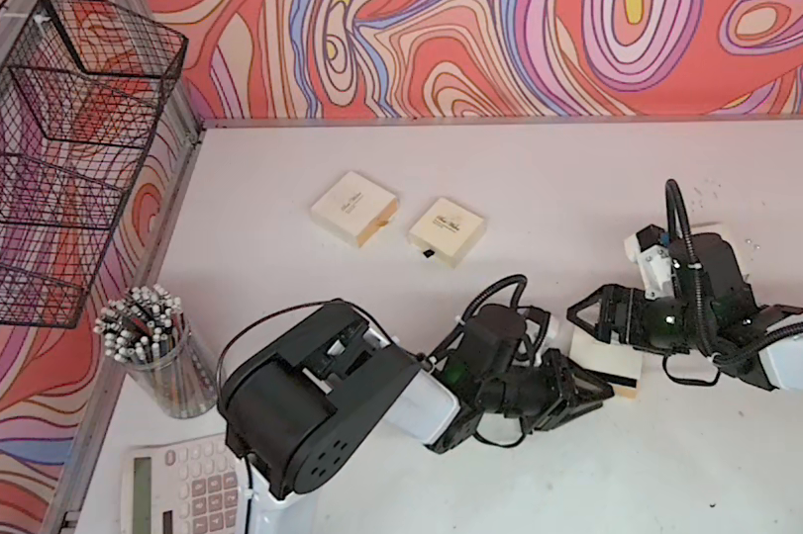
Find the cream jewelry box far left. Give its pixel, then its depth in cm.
(356, 207), 106.5 cm
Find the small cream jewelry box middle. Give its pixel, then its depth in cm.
(446, 230), 104.3 cm
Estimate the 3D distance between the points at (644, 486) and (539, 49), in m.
0.659
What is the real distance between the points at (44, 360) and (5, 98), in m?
0.324
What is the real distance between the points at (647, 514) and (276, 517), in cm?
45.8
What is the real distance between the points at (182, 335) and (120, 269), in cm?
31.2
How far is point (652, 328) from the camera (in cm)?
81.4
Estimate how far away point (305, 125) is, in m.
1.265
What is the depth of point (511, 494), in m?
0.844
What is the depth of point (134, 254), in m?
1.086
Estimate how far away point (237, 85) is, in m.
1.198
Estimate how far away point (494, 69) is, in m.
1.191
